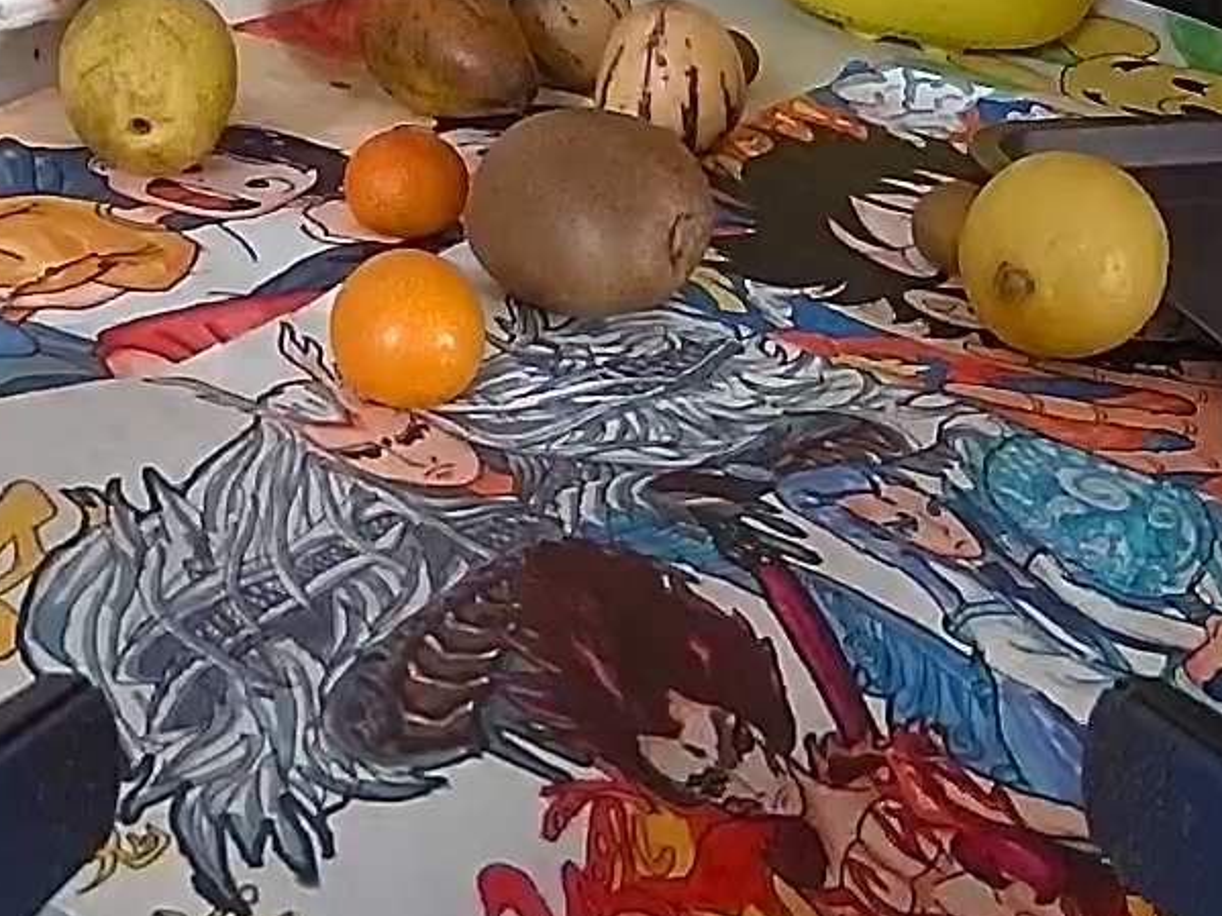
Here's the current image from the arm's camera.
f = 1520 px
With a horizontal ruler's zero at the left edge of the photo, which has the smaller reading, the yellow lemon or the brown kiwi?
the brown kiwi
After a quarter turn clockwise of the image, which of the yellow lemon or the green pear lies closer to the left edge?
the yellow lemon
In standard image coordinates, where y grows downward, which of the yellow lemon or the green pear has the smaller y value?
the green pear
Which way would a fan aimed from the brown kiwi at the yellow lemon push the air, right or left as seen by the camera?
right
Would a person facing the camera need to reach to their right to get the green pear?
yes
